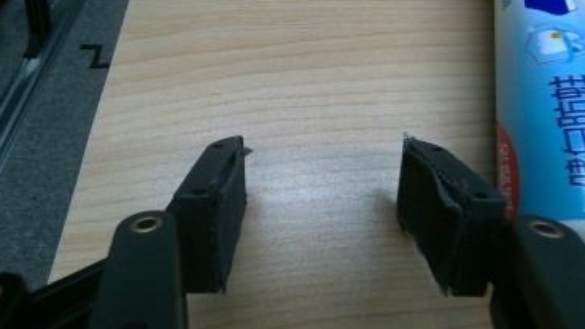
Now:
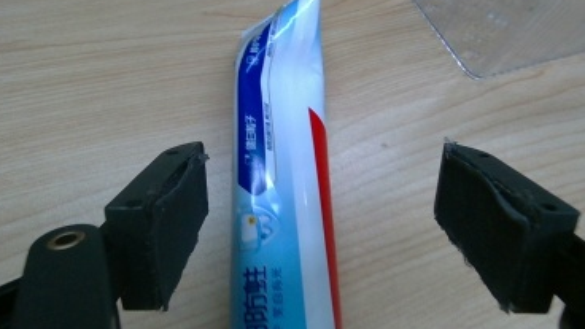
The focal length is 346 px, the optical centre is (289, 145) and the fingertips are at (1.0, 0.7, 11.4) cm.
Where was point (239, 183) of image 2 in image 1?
[527, 6]
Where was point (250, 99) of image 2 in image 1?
out of view
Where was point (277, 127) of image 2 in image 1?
out of view
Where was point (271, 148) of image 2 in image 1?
out of view
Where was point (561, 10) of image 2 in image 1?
out of view
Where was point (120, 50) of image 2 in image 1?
out of view
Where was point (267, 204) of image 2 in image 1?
[574, 24]
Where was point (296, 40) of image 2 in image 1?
out of view
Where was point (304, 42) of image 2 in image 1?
out of view
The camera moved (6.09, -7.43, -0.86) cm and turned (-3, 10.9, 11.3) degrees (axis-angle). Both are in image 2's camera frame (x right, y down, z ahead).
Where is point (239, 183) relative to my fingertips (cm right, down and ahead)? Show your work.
Match in image 1: (527, 6)
Lens distortion: small
With the camera's turn undone = (527, 6) rotated by (3, -10.9, -11.3) degrees = (415, -36)
Parallax in y = -36 - 183 = -219 px
Pixels from centre = -36 - 145 = -181 px
Depth = (focal length · move down - pixels from centre · move ahead) / parallax = (346 · (-7.43) - (-181) · (-0.86)) / (-219) = (-2570.78 - 155.66) / (-219) = -2726.44 / (-219) = 12.4 cm
Right of the camera = (x - centre x) · depth / focal length = (239 - 289) · 12.4 / 346 = -1.8 cm
Down from the camera = (y - centre y) · depth / focal length = (183 - 145) · 12.4 / 346 = 1.4 cm
Offset = (right, down, depth) - fingertips = (-1.8, 1.4, 12.4) - (1.0, 0.7, 11.4) = (-2.8, 0.7, 1.0) cm
Between the fingers? maybe
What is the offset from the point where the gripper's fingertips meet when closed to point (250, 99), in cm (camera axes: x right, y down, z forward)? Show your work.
Match in image 1: out of view, so can't triangulate
Estimated depth ≈ 13.9 cm
Right of the camera = (x - centre x) · depth / focal length = (250 - 289) · 13.9 / 346 = -1.6 cm
Down from the camera = (y - centre y) · depth / focal length = (99 - 145) · 13.9 / 346 = -1.8 cm
Offset = (right, down, depth) - fingertips = (-1.6, -1.8, 13.9) - (1.0, 0.7, 11.4) = (-2.6, -2.5, 2.5) cm
Between the fingers? no
